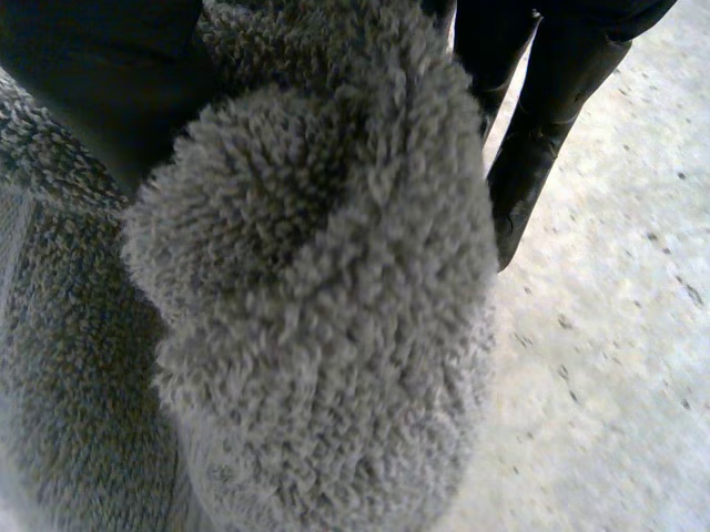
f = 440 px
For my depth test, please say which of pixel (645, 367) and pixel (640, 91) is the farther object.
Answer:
Pixel (640, 91), I'd say.
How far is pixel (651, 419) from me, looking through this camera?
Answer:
Somewhere near 44.0 centimetres.
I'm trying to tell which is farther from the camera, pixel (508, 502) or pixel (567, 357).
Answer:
Farther: pixel (567, 357)
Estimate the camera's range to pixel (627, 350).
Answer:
Somewhere near 47.2 centimetres.
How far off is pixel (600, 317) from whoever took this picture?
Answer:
It's about 48.8 centimetres away.
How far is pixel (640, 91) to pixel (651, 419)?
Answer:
roughly 51.0 centimetres
